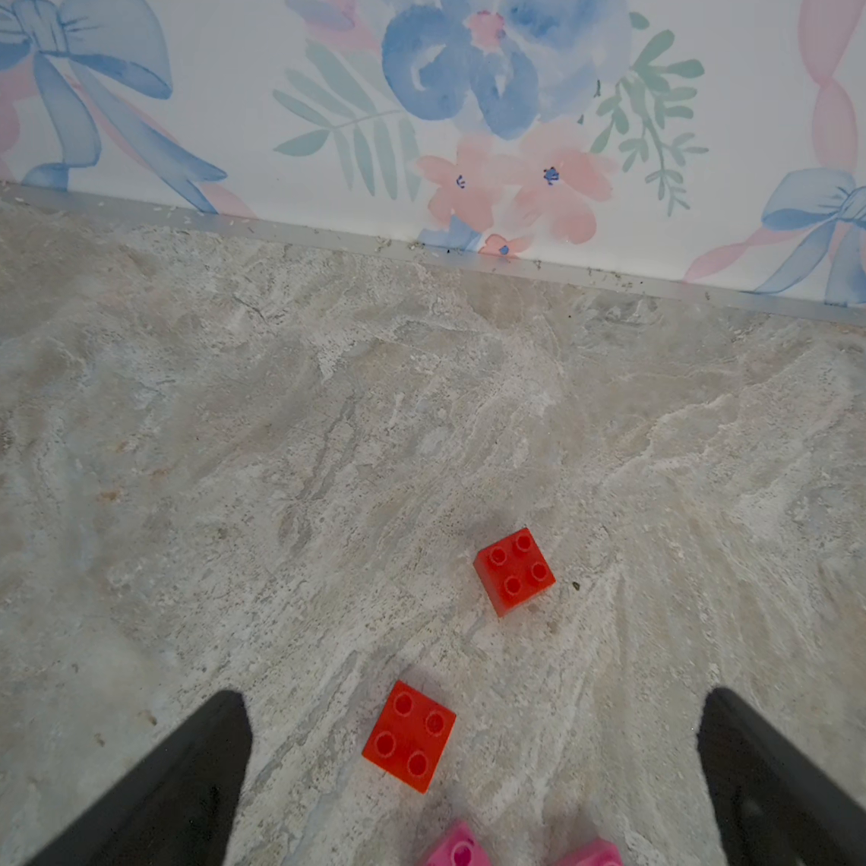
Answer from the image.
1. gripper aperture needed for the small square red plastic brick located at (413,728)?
3.1 cm
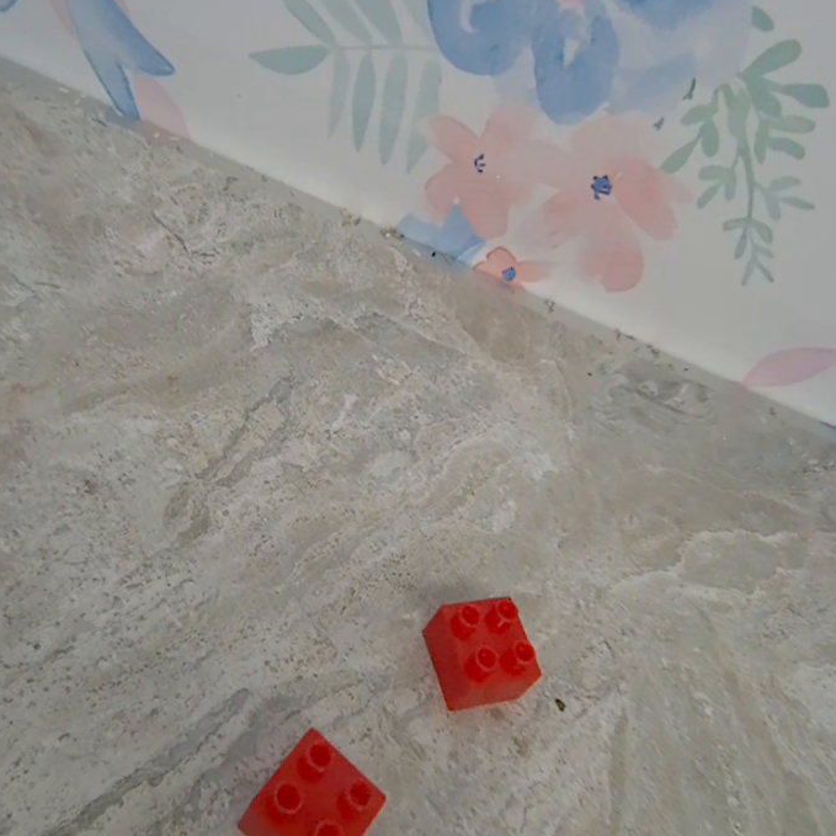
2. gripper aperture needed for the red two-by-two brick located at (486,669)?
3.5 cm
